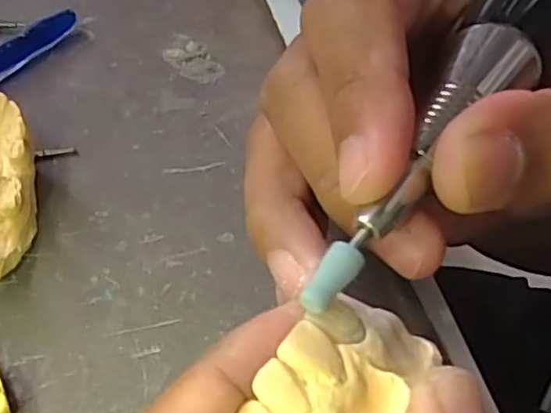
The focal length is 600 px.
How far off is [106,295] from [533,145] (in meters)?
0.117

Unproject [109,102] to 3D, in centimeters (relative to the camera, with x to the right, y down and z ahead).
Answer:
(-6.3, -4.0, 22.2)

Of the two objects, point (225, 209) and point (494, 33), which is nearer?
point (494, 33)

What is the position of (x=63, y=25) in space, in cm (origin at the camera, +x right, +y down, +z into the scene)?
(-8.7, -7.5, 23.8)

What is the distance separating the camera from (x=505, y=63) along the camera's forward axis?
13.0 centimetres

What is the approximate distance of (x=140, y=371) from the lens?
0.160 meters

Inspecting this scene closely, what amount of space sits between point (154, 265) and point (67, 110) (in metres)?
0.077

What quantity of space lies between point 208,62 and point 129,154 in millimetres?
59

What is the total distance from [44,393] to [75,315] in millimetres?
24

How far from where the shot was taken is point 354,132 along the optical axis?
113 mm

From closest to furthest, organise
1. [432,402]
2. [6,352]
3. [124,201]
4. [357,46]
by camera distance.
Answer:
[432,402] → [357,46] → [6,352] → [124,201]

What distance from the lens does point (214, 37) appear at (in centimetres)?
25.5

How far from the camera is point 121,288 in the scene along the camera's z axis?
6.87 inches

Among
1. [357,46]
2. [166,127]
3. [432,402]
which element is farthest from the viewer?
[166,127]

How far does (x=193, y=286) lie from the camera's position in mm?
178

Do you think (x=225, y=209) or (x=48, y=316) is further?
(x=225, y=209)

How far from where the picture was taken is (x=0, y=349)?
15.7 cm

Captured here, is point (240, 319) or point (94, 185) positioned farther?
point (94, 185)

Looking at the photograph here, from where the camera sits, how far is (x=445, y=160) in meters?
0.112

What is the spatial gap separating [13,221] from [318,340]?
0.361 feet

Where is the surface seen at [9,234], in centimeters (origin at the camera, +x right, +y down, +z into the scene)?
(-7.9, 0.8, 16.9)

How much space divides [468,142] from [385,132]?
14 mm

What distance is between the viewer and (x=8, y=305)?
0.543 feet
